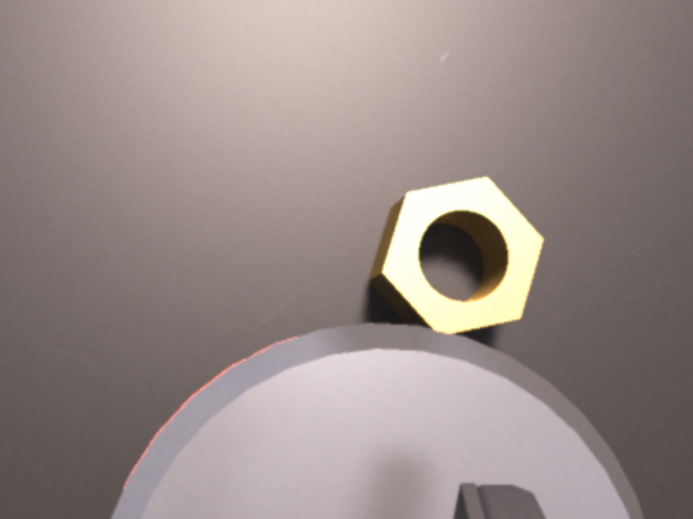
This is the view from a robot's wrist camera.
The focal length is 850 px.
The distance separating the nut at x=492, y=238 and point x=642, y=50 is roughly 5.4 cm.
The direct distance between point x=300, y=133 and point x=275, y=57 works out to 1.6 cm.
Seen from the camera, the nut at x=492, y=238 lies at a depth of 15.9 cm.
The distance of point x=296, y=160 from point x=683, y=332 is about 8.3 cm.
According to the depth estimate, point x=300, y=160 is 16.4 cm from the camera.
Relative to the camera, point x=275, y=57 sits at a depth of 16.6 cm.
